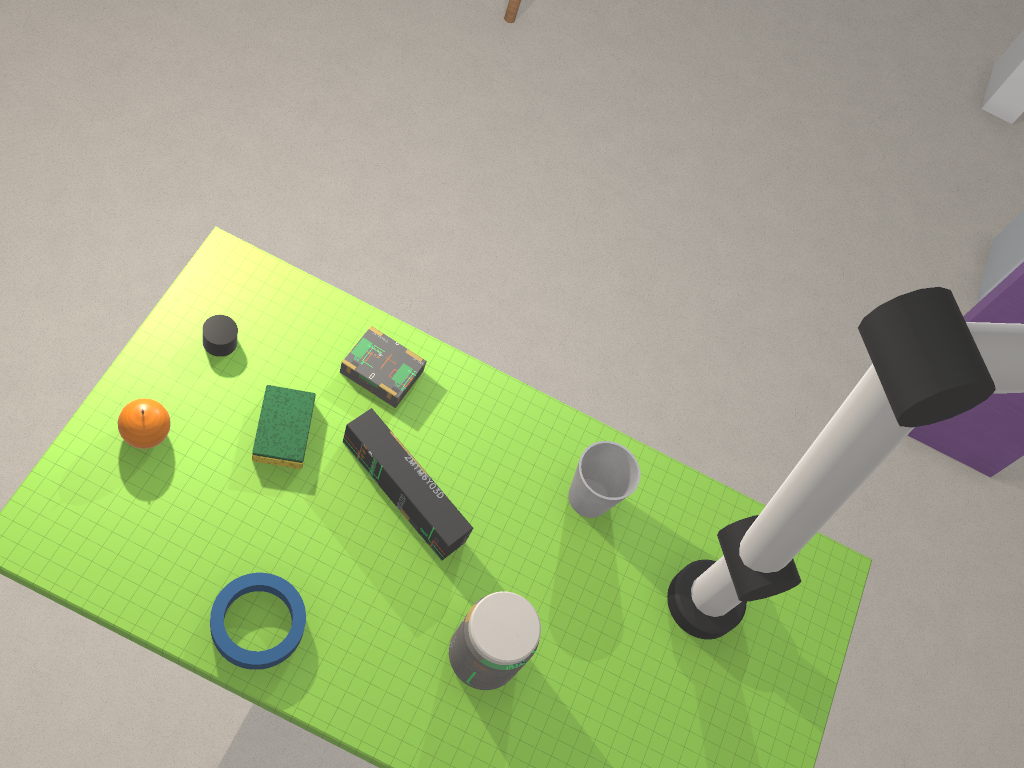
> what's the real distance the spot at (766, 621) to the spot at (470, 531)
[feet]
1.3 feet
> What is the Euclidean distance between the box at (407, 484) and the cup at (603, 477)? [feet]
0.9 feet
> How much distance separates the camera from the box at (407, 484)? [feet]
4.5 feet
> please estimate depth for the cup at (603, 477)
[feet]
4.8 feet
